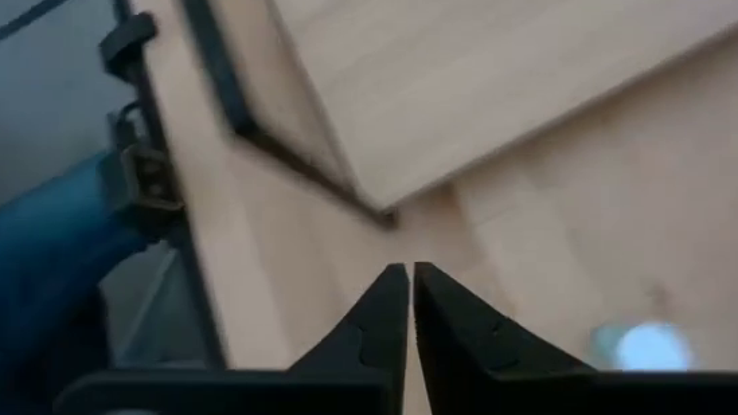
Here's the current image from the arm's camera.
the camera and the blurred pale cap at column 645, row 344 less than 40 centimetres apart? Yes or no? Yes
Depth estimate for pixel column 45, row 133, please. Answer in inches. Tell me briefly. Pixel column 45, row 133 has a depth from the camera of 65.5 inches.
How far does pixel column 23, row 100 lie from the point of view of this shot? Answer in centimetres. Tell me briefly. From the lens, pixel column 23, row 100 is about 173.2 centimetres away.
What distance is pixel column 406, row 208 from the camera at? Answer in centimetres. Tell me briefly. Pixel column 406, row 208 sits 28.4 centimetres from the camera.
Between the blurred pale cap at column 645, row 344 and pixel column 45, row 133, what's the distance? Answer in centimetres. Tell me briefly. The blurred pale cap at column 645, row 344 and pixel column 45, row 133 are 205.0 centimetres apart.
